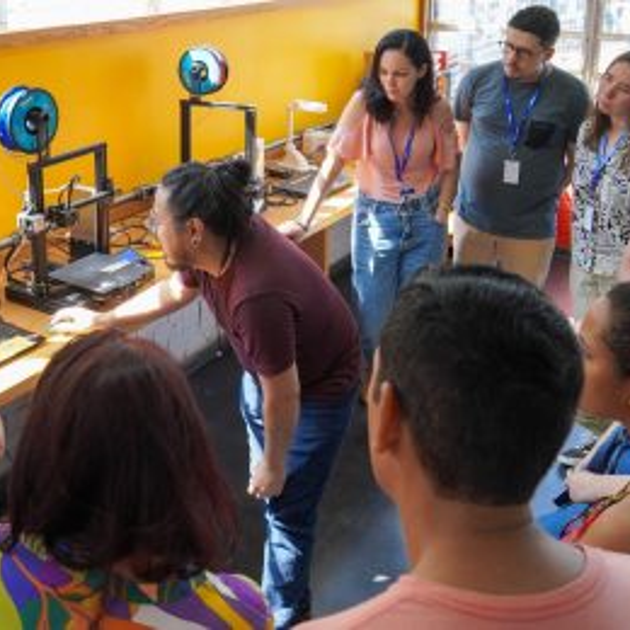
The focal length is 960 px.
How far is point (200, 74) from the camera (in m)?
3.975
